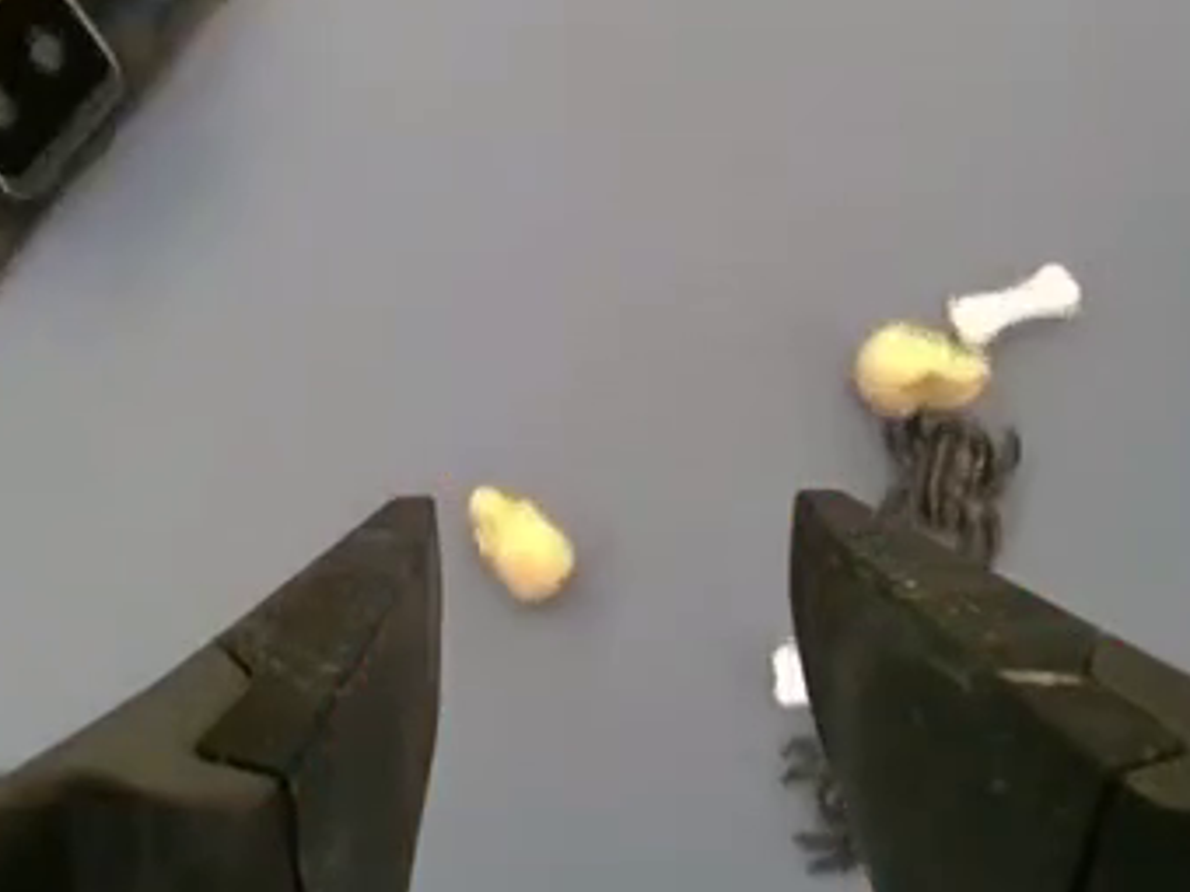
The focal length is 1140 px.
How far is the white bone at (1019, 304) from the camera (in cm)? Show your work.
True size ≈ 2.6 cm
Opposite edges: (956, 327), (1075, 285)
Apparent size = √((1075 - 956)² + (327 - 285)²) = 126 px
Distance from the camera = focal length · true size / apparent size = 1140 · 2.6 / 126 = 23.5 cm
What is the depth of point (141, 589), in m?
0.236
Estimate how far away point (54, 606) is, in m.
0.238
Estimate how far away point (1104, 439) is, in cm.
21.7
